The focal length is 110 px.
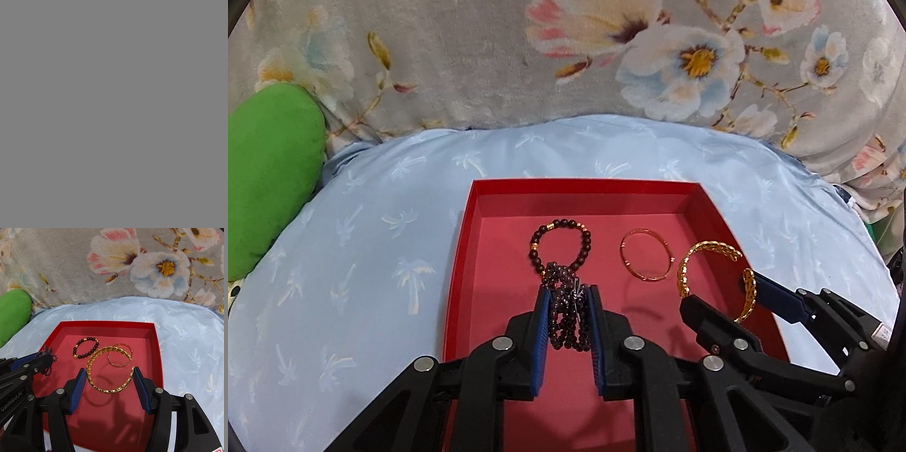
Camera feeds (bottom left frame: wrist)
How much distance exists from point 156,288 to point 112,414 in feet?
1.322

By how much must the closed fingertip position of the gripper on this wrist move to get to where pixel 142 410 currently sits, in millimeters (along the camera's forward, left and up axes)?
(13, -51, -72)

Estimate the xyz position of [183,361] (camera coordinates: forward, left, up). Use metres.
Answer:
(0.193, -0.157, -0.046)

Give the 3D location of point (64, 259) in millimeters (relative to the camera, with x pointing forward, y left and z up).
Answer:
(274, 166, 288)

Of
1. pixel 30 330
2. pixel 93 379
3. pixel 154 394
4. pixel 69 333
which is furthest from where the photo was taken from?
pixel 30 330

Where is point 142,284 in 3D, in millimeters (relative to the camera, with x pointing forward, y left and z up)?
(339, -110, 202)

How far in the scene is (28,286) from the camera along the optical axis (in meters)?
0.366

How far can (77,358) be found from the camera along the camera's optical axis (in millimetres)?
231

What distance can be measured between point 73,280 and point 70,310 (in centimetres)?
12.1

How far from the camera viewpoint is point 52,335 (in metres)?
0.236

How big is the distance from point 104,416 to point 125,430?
4.1 centimetres

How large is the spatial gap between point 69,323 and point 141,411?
10.17 inches

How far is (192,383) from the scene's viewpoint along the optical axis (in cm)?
15.6

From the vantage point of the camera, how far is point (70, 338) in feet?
0.923

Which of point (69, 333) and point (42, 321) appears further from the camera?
point (42, 321)

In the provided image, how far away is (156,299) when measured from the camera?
351 millimetres

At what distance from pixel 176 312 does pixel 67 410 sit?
13.59 inches

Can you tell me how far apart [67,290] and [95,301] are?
0.132 meters

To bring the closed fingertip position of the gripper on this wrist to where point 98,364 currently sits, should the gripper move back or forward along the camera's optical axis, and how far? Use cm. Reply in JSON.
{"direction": "forward", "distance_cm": 9.0}

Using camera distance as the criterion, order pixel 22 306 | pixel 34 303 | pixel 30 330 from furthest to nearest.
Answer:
pixel 34 303
pixel 22 306
pixel 30 330

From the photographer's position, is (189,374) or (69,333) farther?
(69,333)

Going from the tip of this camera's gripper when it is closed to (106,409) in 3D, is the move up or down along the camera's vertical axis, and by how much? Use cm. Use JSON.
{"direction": "down", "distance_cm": 7.3}

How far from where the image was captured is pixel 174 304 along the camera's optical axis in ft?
1.054

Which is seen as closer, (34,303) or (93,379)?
(93,379)

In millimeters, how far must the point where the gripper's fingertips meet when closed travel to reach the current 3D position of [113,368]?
81

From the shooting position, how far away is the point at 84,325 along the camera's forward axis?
261mm

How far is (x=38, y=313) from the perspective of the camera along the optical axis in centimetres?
47.2
